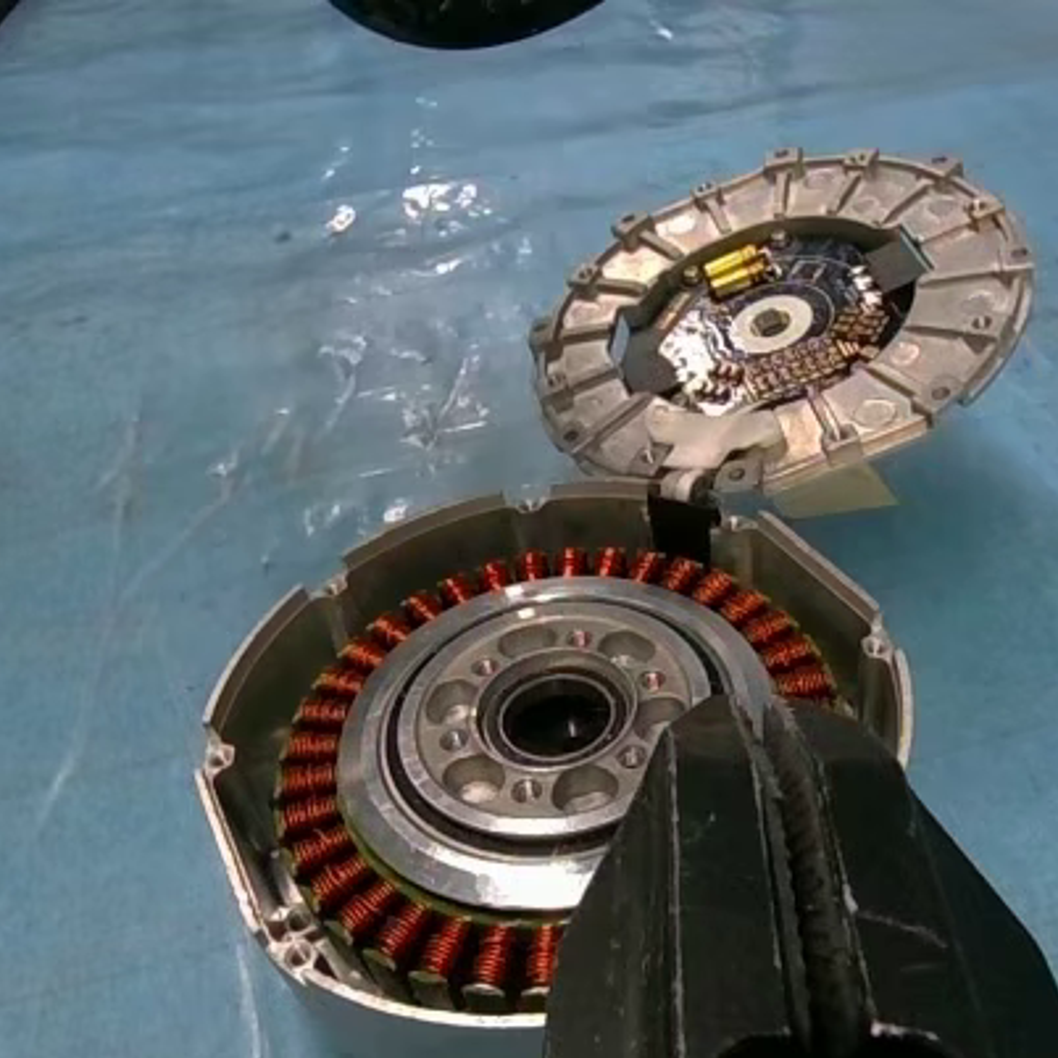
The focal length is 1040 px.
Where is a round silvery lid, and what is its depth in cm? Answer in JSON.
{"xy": [767, 330], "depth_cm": 19.4}
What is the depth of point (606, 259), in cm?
21.6
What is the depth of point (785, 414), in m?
0.175
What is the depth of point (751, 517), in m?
0.166
